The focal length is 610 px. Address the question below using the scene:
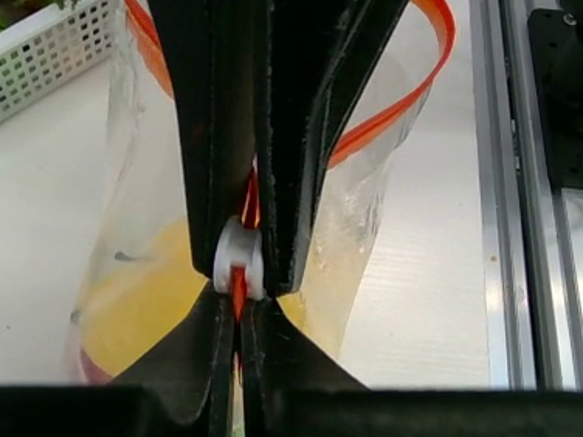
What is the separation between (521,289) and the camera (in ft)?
1.439

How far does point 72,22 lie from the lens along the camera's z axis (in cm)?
45.2

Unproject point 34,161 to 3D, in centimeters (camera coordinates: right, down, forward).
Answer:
(-20.7, -4.6, 47.3)

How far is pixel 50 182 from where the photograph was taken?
1.517 ft

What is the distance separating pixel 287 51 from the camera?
0.088 metres

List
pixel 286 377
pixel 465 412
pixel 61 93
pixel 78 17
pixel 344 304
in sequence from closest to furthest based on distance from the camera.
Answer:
1. pixel 465 412
2. pixel 286 377
3. pixel 344 304
4. pixel 78 17
5. pixel 61 93

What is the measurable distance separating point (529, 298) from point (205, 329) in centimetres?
37.9

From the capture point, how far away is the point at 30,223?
44.3 cm

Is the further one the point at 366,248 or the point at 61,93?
the point at 61,93

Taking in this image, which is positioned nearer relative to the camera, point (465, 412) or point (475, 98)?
point (465, 412)

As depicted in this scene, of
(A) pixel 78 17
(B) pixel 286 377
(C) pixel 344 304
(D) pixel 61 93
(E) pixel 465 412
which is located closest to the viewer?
(E) pixel 465 412

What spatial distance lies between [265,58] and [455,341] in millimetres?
356

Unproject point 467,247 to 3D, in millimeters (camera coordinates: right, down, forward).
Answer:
(127, 21, 448)

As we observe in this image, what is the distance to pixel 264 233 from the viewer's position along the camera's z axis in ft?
0.368

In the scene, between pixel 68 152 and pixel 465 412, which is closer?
pixel 465 412

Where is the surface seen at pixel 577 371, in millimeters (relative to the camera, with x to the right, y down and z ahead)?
(185, 99, 404)

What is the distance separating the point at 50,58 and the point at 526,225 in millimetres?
391

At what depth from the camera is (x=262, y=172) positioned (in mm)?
102

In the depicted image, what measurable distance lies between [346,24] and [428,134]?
1.411 feet

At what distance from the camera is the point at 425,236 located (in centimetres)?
45.1

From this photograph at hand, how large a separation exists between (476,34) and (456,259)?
0.245 metres

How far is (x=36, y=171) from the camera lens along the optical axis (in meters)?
0.467

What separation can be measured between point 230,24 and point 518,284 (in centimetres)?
39.7
